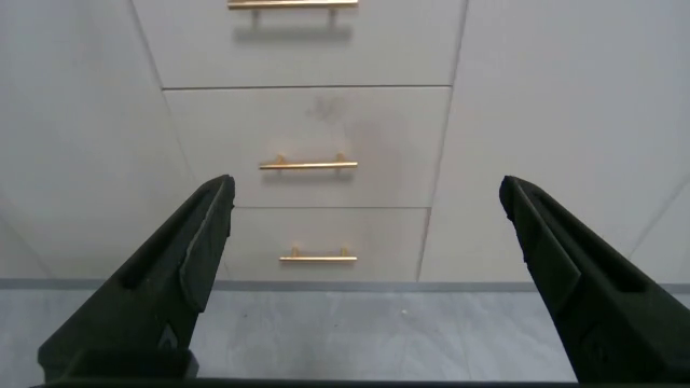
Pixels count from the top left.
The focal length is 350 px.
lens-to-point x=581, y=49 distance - 18.1 inches
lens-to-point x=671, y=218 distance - 26.4 inches
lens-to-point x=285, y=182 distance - 23.8 inches
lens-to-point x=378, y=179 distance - 23.7 inches
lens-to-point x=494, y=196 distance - 24.9 inches
